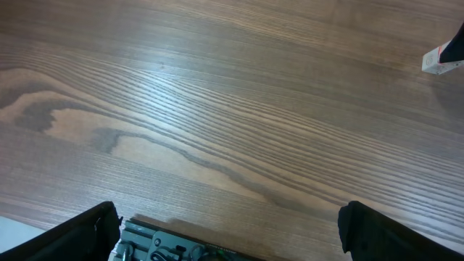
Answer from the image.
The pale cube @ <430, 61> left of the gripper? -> no
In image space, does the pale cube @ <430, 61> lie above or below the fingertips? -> above
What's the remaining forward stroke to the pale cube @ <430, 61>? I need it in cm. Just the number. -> 30.8
